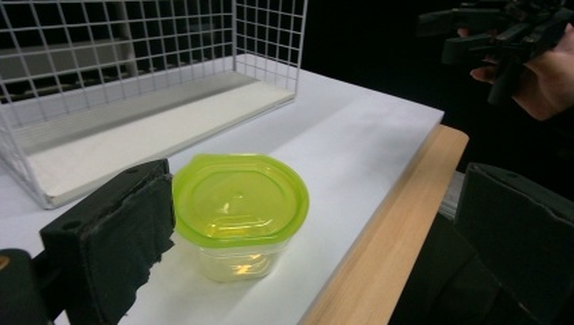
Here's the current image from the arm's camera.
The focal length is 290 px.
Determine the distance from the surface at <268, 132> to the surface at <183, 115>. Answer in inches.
4.8

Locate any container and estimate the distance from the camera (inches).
<238, 213>, 8.1 inches

